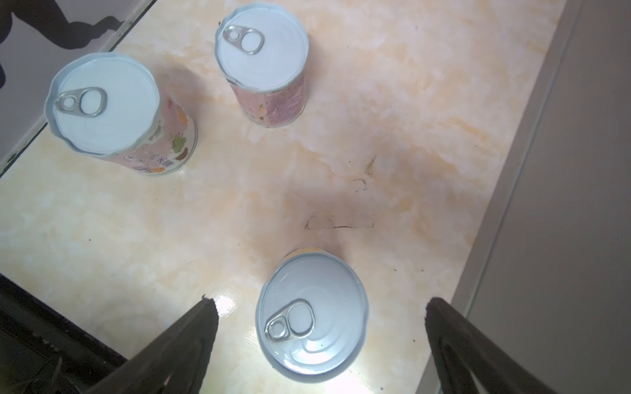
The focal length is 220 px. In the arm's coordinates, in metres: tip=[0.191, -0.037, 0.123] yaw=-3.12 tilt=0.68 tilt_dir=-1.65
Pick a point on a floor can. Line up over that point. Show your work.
Floor can: at (312, 317)
Where the gripper would land: (309, 286)
Error right in the picture ≈ 0.002 m
Error up in the picture ≈ -0.018 m
Picture right, in the arm's axes = (cos(yaw), sin(yaw)) = (cos(-3.12), sin(-3.12)) = (-1.000, -0.022)
Picture up, in the arm's axes = (-sin(yaw), cos(yaw)) = (0.022, -1.000)
Move = error right · picture right + error up · picture up = 0.002 · (-1.000, -0.022) + (-0.018) · (0.022, -1.000) = (-0.002, 0.018) m
Goal = tip + move = (0.191, -0.037) + (-0.002, 0.018) = (0.189, -0.019) m
Length of the move = √((-0.002)² + 0.018²) = 0.018 m
Lined up before moving (within 0.02 m)? 0.018 < 0.02, so yes
